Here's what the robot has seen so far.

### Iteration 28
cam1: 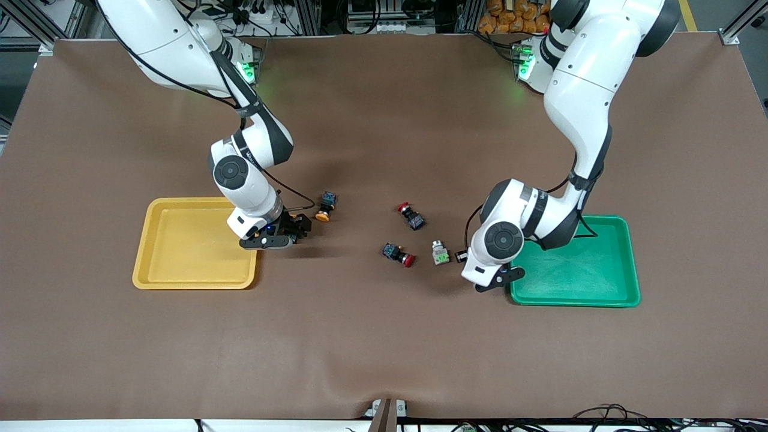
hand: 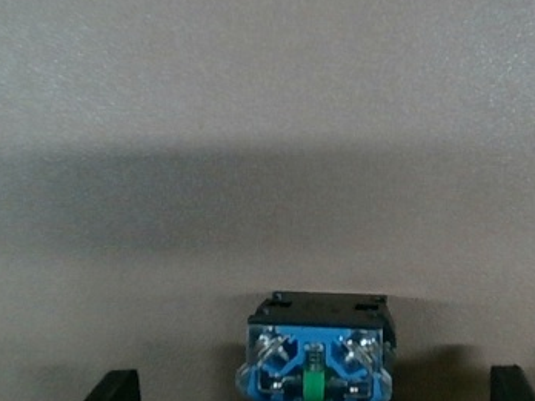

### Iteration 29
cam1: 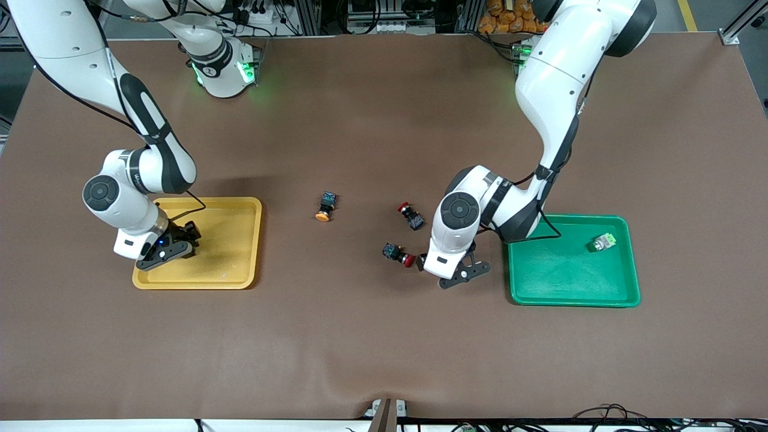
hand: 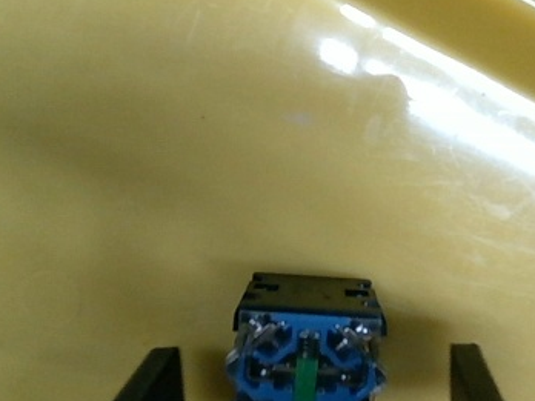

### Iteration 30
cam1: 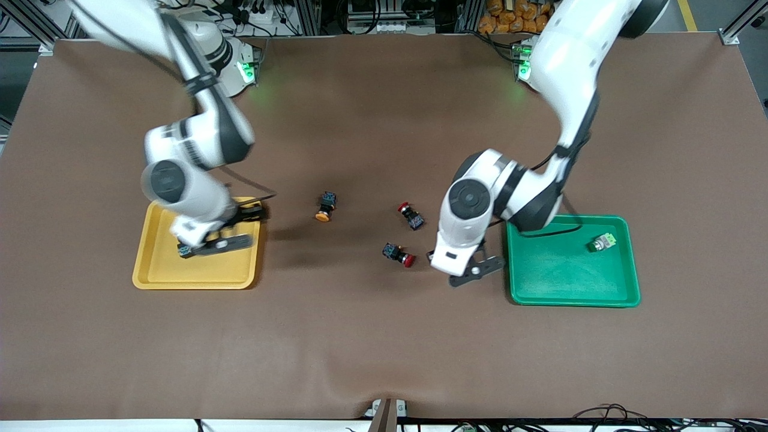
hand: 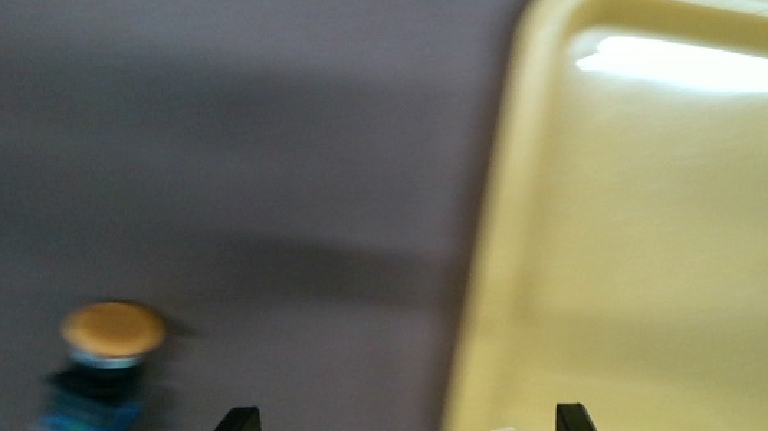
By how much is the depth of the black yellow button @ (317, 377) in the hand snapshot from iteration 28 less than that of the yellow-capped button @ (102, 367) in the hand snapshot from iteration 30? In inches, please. 5.2 in
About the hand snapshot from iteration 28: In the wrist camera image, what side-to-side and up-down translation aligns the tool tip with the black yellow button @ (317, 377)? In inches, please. 0.1 in right, then 0.6 in up
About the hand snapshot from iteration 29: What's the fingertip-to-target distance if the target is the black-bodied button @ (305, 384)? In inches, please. 1.2 in
